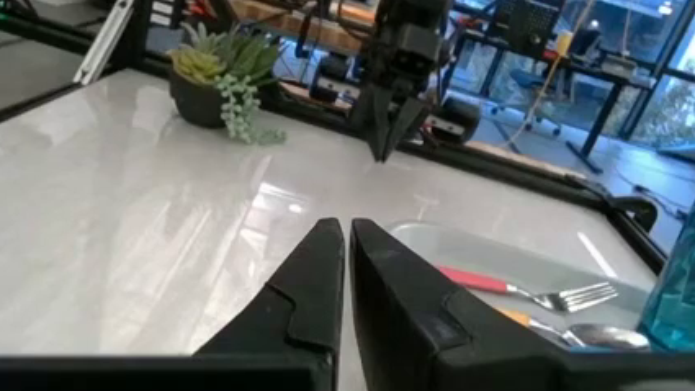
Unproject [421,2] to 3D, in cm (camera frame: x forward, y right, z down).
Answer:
(56.1, 7.8, -20.7)

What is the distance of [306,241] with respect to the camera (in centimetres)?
9.2

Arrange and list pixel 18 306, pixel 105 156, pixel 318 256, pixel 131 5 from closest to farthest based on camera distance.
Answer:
pixel 318 256 → pixel 18 306 → pixel 105 156 → pixel 131 5

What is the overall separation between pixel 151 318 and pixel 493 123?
4287 millimetres

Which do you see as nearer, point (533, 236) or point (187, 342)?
point (187, 342)

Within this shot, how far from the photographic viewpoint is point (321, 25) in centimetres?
165.6

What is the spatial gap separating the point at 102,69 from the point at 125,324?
477mm

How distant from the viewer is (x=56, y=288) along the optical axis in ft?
1.047

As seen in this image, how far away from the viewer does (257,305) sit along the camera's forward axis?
6.9cm

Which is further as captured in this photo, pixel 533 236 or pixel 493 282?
pixel 533 236

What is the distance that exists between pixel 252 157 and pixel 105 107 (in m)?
0.185

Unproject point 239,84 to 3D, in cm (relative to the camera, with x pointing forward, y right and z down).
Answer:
(59.9, -12.5, -12.9)

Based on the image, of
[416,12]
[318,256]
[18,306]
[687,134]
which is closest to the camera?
[318,256]

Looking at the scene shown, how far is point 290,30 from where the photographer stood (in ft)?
5.496

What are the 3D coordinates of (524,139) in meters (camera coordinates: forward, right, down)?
(4.201, 1.360, -0.438)

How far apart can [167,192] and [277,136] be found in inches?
8.37

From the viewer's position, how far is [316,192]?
55.5 centimetres

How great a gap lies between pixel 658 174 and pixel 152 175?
4.763 meters

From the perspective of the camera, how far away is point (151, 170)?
48.6 cm

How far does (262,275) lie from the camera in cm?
39.8

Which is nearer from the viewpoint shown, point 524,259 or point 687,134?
point 524,259

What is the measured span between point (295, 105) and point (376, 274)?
68.5 cm

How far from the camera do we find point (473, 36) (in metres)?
4.076
